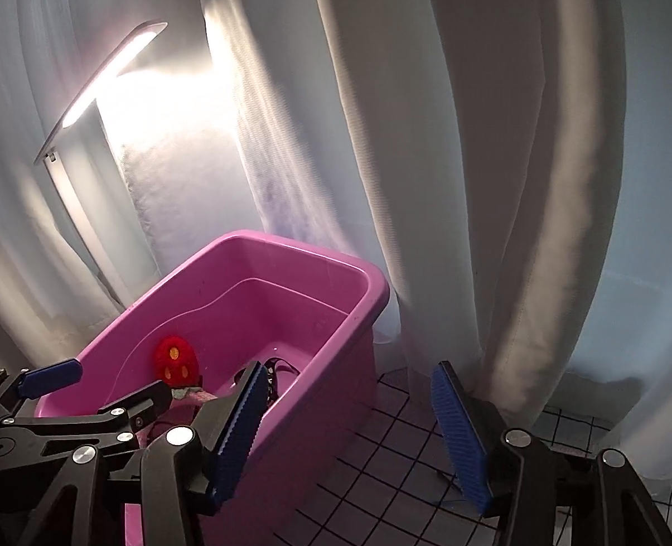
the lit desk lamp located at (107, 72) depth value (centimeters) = 25.7
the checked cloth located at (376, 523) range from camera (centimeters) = 28.4
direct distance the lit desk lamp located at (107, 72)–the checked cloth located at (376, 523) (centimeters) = 55.0
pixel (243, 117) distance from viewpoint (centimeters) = 30.4
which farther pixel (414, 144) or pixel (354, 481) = pixel (354, 481)
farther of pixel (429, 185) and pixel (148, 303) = pixel (148, 303)
